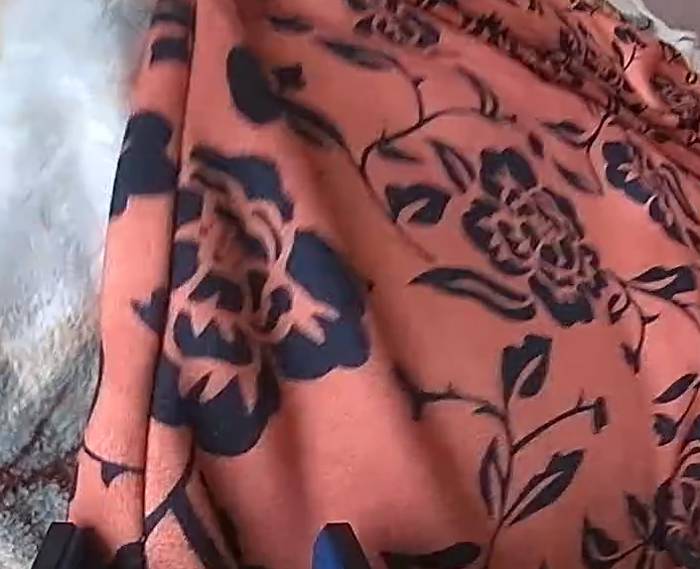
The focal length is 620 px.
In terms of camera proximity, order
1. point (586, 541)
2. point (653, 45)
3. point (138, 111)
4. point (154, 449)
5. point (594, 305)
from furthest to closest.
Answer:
point (653, 45) > point (594, 305) > point (586, 541) > point (138, 111) > point (154, 449)

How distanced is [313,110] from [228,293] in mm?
85

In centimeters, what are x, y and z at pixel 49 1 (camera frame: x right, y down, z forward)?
(-7.8, -8.4, 14.7)

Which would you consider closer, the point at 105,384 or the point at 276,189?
the point at 105,384

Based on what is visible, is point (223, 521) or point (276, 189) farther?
point (276, 189)

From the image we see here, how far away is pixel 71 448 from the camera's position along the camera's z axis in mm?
123

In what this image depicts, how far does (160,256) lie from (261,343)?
0.030 m

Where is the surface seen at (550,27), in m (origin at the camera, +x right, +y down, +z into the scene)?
(0.130, -0.158, 0.345)

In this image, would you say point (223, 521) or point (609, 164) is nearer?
point (223, 521)

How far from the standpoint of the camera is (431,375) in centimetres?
16.6

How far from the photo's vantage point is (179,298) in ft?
0.432

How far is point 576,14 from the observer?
399 mm

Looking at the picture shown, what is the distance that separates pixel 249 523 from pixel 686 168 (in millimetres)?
390

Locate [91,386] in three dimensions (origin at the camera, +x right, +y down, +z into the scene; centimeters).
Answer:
(-5.7, 2.2, 12.7)

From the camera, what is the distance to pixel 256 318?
0.142 meters

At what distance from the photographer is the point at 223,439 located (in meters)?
0.127

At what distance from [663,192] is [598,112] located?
0.051 meters

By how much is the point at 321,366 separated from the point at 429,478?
39 mm

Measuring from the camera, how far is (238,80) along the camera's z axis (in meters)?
0.163

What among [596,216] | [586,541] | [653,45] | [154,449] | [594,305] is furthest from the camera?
[653,45]

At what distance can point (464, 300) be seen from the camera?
18.7cm

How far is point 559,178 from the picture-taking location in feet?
0.808

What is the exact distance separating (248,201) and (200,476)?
0.222ft
